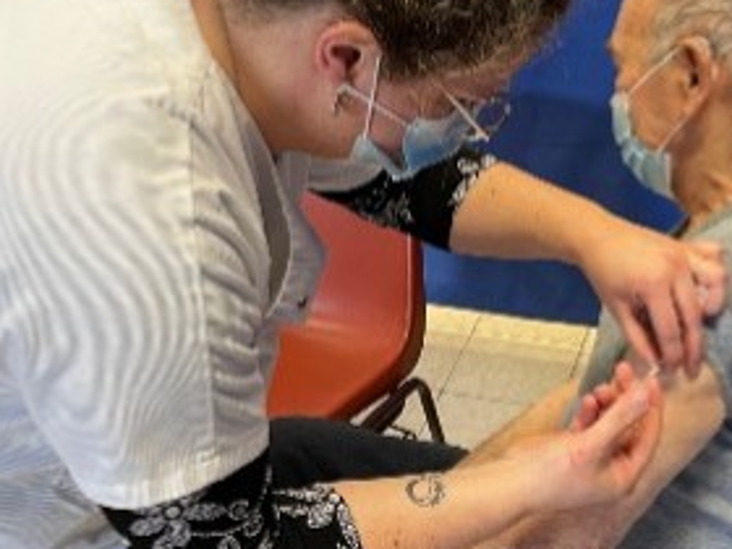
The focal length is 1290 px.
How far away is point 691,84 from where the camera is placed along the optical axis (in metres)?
1.20

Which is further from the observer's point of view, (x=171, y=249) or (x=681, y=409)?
(x=681, y=409)

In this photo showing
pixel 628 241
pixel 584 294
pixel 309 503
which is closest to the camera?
pixel 309 503

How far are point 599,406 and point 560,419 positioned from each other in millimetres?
372

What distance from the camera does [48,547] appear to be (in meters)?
1.06

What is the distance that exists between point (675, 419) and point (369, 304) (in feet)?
3.19

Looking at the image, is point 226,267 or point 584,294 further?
point 584,294

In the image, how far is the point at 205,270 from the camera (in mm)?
824

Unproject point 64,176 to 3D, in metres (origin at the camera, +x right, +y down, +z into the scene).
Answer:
(-0.19, -0.06, 0.80)

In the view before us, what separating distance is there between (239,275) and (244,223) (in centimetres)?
4

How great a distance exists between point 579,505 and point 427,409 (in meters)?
1.14

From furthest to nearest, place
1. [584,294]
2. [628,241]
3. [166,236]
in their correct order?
[584,294] → [628,241] → [166,236]

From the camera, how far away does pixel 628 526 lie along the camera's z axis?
1151 mm

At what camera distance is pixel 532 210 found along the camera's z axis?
1308mm

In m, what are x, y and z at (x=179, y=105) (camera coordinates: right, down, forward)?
(-0.12, -0.11, 0.85)

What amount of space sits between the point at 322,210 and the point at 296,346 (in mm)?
224

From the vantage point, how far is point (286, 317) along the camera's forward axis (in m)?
1.13

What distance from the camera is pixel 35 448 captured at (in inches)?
38.1

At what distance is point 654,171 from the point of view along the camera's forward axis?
4.24 ft

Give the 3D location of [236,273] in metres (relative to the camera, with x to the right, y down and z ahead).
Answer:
(-0.09, 0.00, 0.86)

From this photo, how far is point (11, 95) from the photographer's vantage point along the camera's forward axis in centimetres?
84

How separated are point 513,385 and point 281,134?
1760 mm

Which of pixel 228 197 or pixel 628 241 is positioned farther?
pixel 628 241
